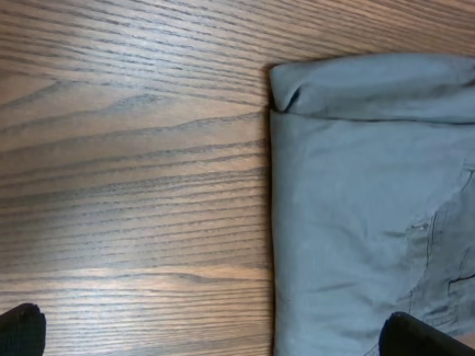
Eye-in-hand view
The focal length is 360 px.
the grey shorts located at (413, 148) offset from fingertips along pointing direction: 21 cm
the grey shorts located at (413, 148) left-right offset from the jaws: Right 16 cm
